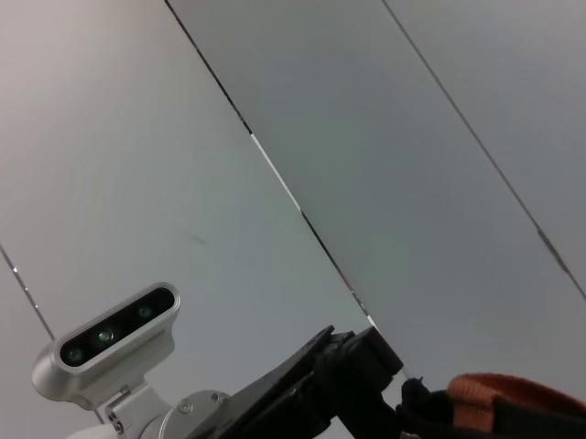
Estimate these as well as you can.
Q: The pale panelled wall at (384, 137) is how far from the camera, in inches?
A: 24.8
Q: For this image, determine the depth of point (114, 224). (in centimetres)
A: 78.7
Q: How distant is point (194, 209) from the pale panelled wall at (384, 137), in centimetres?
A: 32.5
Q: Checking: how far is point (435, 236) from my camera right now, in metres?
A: 0.639
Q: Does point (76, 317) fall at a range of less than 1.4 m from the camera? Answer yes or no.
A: Yes.
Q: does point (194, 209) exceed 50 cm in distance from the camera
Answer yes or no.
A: Yes.
